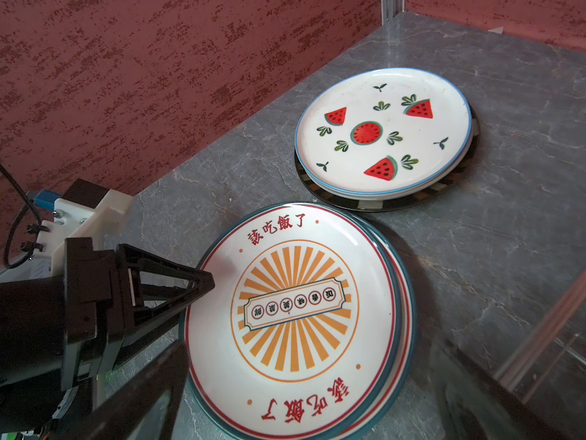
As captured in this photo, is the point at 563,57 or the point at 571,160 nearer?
the point at 571,160

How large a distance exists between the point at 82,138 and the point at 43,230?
274 mm

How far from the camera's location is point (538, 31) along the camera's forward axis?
35.1 cm

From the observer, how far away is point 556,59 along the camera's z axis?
30.7cm

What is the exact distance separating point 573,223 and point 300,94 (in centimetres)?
41.4

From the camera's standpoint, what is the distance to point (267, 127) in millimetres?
446

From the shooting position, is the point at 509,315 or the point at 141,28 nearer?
the point at 509,315

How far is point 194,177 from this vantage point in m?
0.441

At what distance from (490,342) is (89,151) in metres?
0.605

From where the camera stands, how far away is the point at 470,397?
0.067 meters

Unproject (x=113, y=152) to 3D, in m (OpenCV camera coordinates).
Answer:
(-0.323, -0.115, 0.461)

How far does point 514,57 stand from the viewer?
333 millimetres

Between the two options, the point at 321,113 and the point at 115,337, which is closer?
the point at 115,337

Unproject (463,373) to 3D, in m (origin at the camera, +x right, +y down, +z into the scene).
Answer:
(0.052, 0.043, 0.073)

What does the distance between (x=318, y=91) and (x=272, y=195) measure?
0.225 m

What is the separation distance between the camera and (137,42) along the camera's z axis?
38.5cm

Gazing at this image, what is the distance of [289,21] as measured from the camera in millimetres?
464

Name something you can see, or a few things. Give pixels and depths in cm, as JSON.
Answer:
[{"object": "watermelon plate", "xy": [376, 129], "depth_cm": 31.0}]
